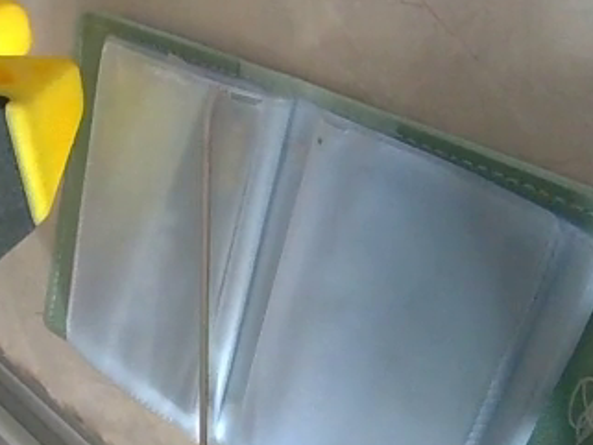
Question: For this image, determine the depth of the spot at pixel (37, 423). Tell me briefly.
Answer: The spot at pixel (37, 423) sits about 26.5 centimetres away.

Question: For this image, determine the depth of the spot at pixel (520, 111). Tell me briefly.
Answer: The spot at pixel (520, 111) sits about 14.1 centimetres away.

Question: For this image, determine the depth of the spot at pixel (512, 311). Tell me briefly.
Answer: The spot at pixel (512, 311) sits about 13.7 centimetres away.

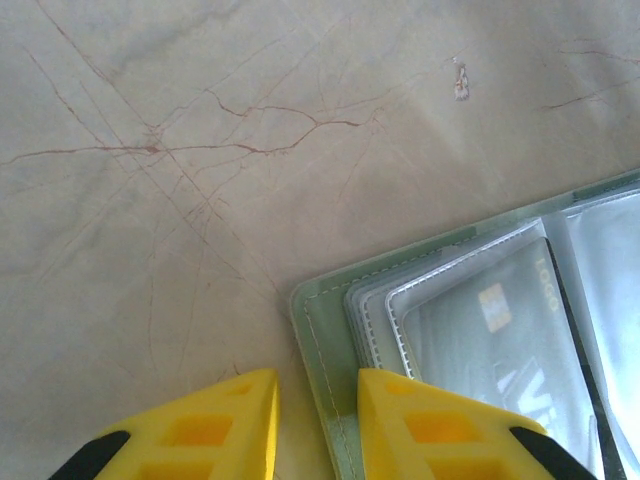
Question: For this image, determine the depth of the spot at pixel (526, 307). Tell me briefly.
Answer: The spot at pixel (526, 307) sits about 10.6 centimetres away.

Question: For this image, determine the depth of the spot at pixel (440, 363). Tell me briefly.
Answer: The spot at pixel (440, 363) sits about 9.6 centimetres away.

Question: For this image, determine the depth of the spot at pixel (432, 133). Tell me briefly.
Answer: The spot at pixel (432, 133) sits about 11.2 centimetres away.

